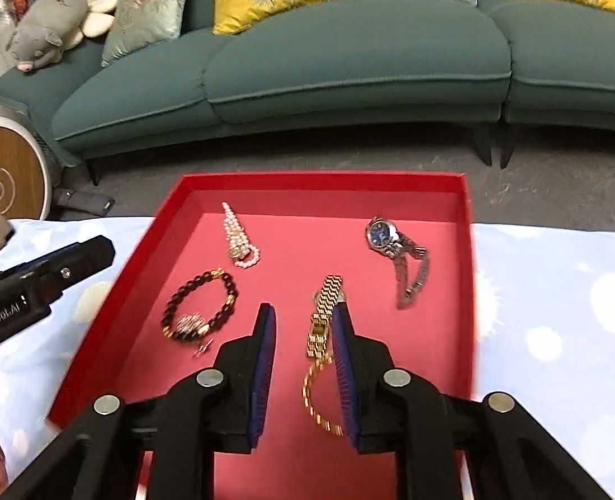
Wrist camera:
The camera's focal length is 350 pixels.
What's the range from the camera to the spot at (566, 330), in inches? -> Roughly 7.0 inches.
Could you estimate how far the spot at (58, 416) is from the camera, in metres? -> Roughly 0.170 metres.
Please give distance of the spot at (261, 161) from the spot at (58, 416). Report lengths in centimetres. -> Roughly 96.7 centimetres.
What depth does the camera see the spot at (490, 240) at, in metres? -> Roughly 0.239 metres.
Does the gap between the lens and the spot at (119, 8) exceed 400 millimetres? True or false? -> True.
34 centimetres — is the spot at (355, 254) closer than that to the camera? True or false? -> True.
